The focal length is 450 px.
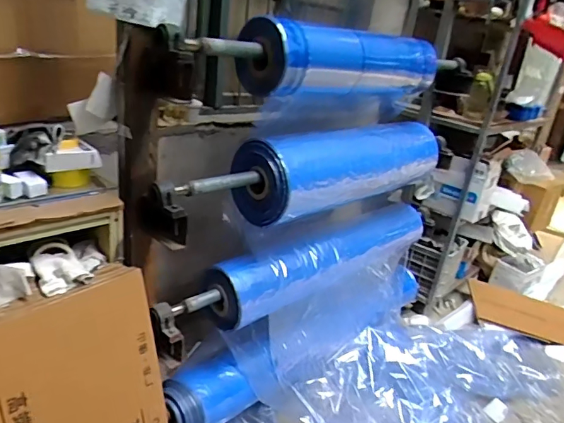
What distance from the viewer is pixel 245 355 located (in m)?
1.65

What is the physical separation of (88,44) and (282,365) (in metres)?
1.25

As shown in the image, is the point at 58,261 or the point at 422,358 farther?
the point at 422,358

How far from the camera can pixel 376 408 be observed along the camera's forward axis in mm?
1966

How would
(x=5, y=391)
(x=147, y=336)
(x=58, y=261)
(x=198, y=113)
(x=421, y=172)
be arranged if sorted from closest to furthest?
1. (x=5, y=391)
2. (x=58, y=261)
3. (x=147, y=336)
4. (x=198, y=113)
5. (x=421, y=172)

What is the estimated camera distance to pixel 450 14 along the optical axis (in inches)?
83.05

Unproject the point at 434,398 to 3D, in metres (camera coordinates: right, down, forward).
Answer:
(0.679, 0.833, 2.025)

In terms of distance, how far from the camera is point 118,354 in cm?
115.1

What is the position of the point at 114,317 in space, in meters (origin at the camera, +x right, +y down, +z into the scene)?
(-0.419, 0.264, 1.137)

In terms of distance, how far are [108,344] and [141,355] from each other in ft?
0.34

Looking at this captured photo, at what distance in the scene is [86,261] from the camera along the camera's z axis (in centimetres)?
112.9

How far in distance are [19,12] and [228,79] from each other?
842mm

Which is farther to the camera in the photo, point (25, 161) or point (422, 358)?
point (422, 358)

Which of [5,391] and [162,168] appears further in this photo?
[162,168]

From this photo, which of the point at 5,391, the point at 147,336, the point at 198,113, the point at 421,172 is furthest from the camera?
the point at 421,172

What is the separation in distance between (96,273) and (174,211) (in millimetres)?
243

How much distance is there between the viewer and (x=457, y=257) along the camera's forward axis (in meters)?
2.69

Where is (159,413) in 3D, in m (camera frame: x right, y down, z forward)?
(-0.338, 0.558, 1.254)

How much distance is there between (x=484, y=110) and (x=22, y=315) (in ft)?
6.93

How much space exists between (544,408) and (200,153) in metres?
2.01

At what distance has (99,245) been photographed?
1.21 metres

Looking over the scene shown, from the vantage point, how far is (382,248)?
2094 millimetres

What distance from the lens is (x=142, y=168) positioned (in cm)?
124.2
